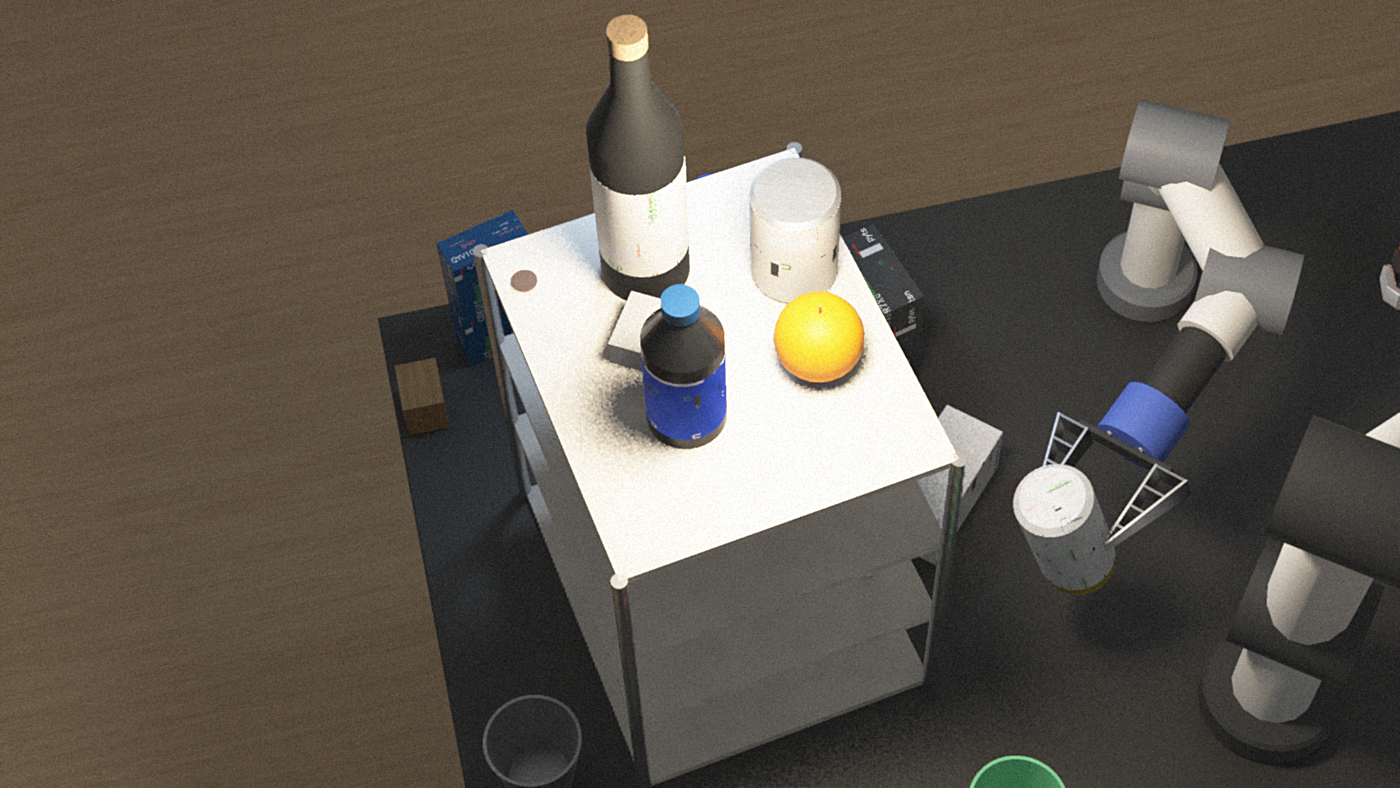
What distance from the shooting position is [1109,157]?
12.097 ft

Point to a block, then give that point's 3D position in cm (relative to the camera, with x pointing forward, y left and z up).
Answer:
(421, 396), at (229.3, 28.3, -0.3)

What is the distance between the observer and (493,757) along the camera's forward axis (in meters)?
2.068

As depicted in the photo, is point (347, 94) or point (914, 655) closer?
point (914, 655)

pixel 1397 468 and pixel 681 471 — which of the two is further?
pixel 681 471

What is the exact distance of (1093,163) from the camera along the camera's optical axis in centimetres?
368.1

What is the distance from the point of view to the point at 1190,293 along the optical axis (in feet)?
7.764

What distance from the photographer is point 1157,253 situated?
90.74 inches

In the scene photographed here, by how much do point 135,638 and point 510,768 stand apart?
4.302 feet

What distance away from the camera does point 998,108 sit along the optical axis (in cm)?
374.8

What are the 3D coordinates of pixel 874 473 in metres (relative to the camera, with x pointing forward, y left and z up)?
(1.803, -0.139, -0.064)

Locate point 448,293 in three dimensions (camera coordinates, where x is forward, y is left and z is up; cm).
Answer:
(230.6, 25.7, 10.3)

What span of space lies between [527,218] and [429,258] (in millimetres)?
172

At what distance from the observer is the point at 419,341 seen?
2387 millimetres

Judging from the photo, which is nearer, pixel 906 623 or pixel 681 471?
pixel 681 471

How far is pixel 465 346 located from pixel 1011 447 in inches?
22.61

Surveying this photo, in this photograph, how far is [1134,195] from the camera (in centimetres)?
222.5

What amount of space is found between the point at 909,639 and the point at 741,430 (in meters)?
0.439
